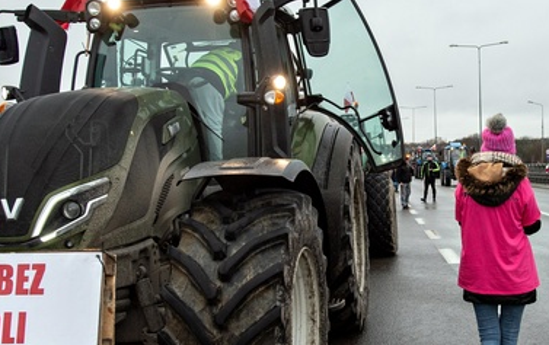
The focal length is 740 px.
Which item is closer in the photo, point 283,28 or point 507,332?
point 507,332

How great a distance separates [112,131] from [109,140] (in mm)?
48

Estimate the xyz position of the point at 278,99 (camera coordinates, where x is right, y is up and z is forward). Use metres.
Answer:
(0.03, 0.43, 4.44)

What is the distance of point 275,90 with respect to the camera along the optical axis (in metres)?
4.45

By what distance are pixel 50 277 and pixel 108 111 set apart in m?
0.95

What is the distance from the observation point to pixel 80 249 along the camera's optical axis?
11.1 feet

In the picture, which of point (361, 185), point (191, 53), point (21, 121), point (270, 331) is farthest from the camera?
point (361, 185)

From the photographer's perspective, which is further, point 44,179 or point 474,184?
point 474,184

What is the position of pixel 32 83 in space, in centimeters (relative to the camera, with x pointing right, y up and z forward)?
(-152, 55, 488)

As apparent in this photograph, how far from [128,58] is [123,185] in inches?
70.1

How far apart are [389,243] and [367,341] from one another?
17.0 ft

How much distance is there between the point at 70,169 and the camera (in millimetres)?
3480

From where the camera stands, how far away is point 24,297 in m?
3.11

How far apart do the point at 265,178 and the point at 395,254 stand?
8376mm

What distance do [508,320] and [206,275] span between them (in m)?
2.08

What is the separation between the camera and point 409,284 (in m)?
9.06

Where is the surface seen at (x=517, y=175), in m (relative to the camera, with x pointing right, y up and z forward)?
(1.43, -0.02, 4.23)

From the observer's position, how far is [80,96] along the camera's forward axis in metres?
3.82

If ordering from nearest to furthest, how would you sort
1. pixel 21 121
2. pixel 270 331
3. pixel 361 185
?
1. pixel 270 331
2. pixel 21 121
3. pixel 361 185

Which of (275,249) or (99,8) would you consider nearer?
(275,249)

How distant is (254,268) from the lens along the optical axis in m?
3.24

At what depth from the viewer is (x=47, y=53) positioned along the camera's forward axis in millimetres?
4961

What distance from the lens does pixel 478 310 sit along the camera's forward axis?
14.2 ft
